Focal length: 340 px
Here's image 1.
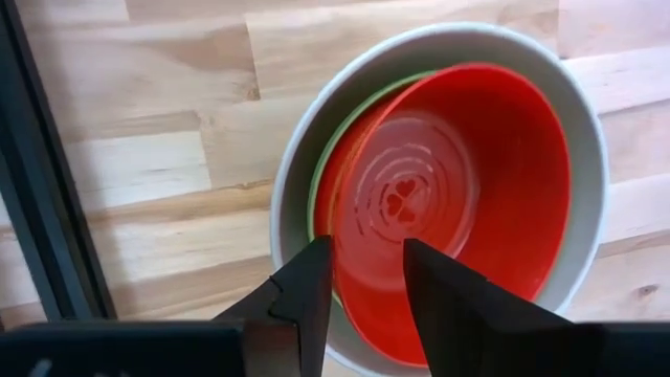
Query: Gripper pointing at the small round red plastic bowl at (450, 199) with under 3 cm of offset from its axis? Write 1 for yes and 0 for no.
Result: 0
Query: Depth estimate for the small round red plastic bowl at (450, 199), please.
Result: 18.3 cm.
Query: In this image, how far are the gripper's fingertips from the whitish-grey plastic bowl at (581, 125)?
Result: 13.2 cm from the fingertips.
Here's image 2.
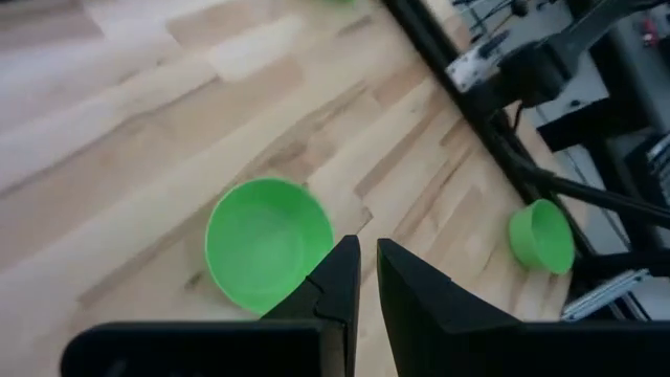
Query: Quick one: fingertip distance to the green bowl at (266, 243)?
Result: That's about 25.7 cm.
